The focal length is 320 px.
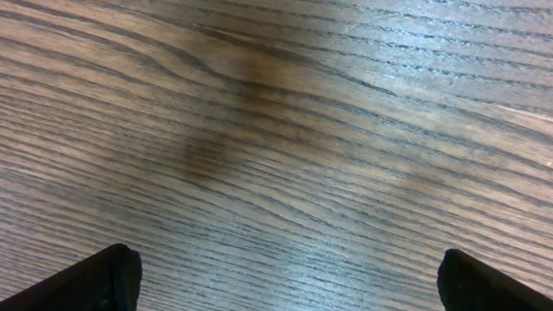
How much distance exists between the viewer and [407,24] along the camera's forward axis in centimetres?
10.4

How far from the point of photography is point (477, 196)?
0.379 feet

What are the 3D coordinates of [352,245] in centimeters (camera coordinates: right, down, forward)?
(3.0, 3.6, 12.5)

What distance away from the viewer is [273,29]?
108 millimetres

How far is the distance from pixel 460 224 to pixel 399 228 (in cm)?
2.3

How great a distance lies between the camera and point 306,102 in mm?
113

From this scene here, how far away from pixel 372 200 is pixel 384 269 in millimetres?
31

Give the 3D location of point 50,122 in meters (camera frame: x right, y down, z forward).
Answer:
(-0.088, -0.013, 0.124)

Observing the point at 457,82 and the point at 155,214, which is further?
the point at 155,214

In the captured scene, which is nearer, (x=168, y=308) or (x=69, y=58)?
(x=69, y=58)

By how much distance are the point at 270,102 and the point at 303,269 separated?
7.0 cm

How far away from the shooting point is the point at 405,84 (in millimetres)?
109

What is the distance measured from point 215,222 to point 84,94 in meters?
0.070

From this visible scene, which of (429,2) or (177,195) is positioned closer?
(429,2)

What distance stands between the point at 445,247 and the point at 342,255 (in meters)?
0.040

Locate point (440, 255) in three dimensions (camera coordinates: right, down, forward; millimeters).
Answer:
(65, 40, 123)

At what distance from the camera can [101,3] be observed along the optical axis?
11.2cm

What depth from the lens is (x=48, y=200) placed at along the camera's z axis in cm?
13.3

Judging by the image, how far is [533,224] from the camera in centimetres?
11.6

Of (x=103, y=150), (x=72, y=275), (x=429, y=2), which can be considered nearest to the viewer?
(x=72, y=275)

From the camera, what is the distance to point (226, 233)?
5.09 inches

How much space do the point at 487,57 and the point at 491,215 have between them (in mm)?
59

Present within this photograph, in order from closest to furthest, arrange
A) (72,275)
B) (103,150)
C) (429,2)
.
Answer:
(72,275) < (429,2) < (103,150)
